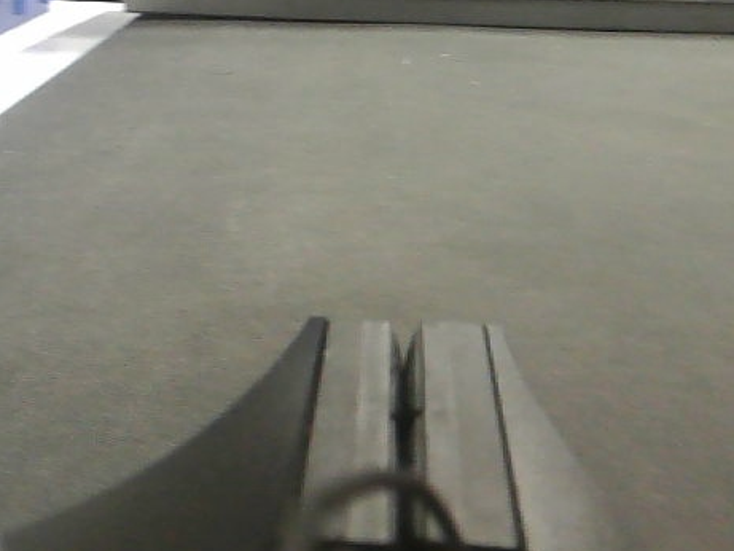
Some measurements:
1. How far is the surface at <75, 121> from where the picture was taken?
I'd say 715mm.
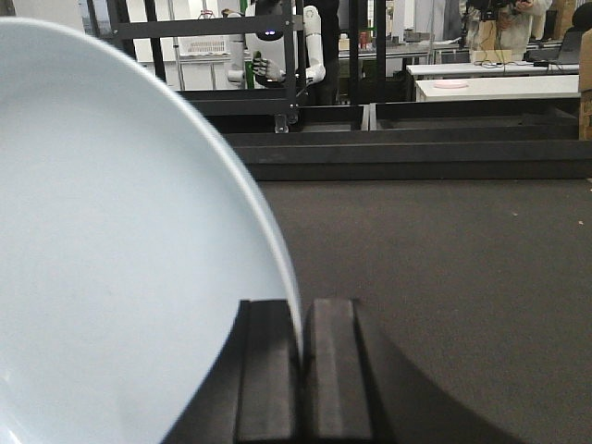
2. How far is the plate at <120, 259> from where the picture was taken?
I'd say 151mm.
